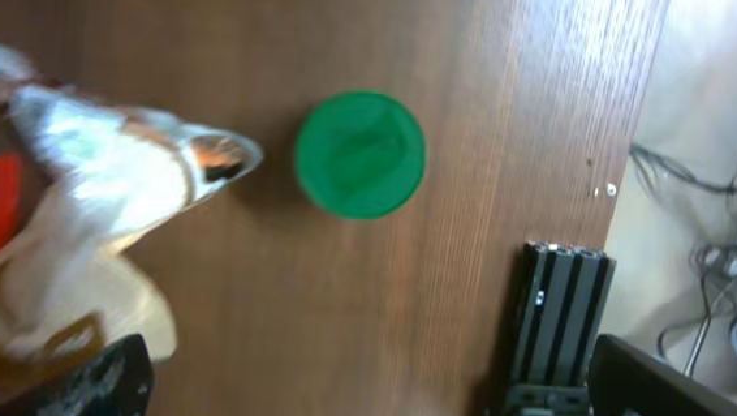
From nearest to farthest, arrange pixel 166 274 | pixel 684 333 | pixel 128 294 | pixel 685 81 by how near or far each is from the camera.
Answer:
pixel 128 294 < pixel 166 274 < pixel 685 81 < pixel 684 333

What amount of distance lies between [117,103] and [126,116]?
0.172 feet

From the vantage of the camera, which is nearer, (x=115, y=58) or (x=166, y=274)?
(x=115, y=58)

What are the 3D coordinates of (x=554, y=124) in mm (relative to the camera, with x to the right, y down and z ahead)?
(132, -59, 298)

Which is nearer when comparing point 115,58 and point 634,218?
point 115,58

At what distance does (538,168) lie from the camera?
305 millimetres

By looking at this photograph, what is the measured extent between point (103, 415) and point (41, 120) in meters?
0.208

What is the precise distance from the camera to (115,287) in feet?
0.883

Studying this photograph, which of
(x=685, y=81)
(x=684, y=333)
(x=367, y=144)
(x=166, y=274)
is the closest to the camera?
(x=367, y=144)

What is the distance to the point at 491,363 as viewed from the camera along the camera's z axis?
0.340 m

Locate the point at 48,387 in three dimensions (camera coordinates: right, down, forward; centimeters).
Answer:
(-5.1, 2.8, 6.7)

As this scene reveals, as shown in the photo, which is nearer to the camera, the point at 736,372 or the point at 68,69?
the point at 68,69

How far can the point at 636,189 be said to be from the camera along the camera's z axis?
3.753 feet

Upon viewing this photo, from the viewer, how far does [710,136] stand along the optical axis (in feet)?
3.679

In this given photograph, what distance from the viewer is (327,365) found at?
33.3 cm

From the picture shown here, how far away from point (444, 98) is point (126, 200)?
8.30 inches

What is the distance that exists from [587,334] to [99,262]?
34.5 cm

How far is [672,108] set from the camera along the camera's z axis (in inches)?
43.26

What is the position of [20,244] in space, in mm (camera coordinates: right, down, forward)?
(-203, 21, 247)

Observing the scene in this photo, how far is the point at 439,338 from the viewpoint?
332 mm

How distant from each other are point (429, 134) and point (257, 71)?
12.4 cm

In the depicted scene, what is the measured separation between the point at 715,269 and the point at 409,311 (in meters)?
1.327

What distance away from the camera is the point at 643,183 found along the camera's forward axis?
1141mm
